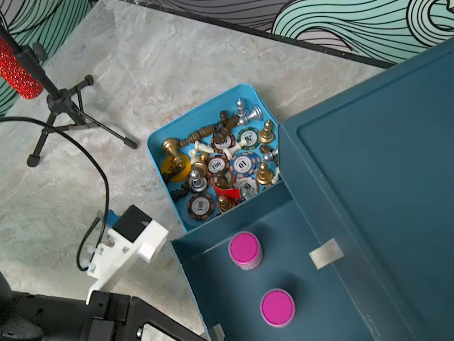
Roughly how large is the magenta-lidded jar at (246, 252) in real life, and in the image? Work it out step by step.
Actual size ~ 4.1 cm
Edge pixels: (237, 234), (254, 268)
Size in pixels = sqrt((254 - 237)**2 + (268 - 234)**2) = 38 px
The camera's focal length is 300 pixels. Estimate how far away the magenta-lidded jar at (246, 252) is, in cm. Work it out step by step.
Depth = focal length * actual size / size in pixels = 300 * 4.1 / 38 = 32.4 cm
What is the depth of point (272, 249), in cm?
37.2
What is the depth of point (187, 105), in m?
0.525
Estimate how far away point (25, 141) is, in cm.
54.6
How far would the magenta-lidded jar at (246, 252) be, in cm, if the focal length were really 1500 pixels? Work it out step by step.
Depth = focal length * actual size / size in pixels = 1500 * 4.1 / 38 = 161.8 cm
